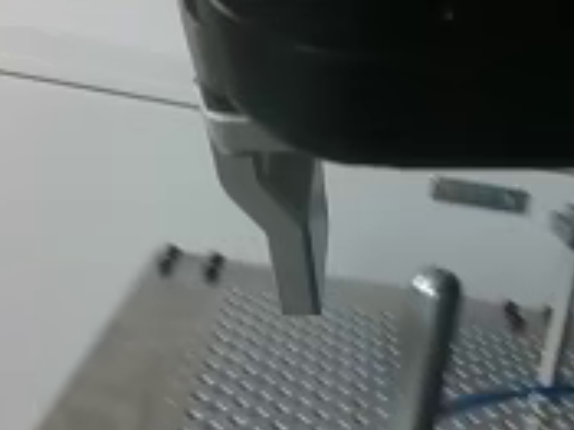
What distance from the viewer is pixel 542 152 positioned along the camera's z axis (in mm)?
91

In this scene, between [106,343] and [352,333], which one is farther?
[352,333]

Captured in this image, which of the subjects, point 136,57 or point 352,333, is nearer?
point 352,333

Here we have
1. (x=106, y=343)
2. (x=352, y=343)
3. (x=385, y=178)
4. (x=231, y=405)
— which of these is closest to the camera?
(x=231, y=405)

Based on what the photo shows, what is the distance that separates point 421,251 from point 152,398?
70.5 centimetres

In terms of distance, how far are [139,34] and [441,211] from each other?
0.403 meters

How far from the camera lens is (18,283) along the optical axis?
120.7 centimetres

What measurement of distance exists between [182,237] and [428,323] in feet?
3.210

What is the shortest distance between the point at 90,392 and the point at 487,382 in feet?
0.727

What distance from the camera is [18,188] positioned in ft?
3.848

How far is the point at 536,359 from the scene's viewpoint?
0.613 metres

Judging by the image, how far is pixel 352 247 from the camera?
45.72 inches

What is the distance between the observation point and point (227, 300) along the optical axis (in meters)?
0.635

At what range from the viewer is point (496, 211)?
3.732 feet

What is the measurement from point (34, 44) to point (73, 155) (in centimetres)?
14.0

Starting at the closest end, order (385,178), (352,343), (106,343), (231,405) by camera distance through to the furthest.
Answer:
(231,405) < (106,343) < (352,343) < (385,178)

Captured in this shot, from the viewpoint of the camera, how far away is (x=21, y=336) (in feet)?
4.028

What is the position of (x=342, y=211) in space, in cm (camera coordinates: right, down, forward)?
(6.4, -0.4, 115.1)

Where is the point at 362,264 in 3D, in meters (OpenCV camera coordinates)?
(0.088, 0.058, 1.167)

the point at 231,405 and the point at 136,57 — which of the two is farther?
the point at 136,57

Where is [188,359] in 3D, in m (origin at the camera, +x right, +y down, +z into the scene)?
(-0.052, 0.077, 0.542)

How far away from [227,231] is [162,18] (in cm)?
25.6

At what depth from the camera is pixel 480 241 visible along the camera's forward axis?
3.774ft
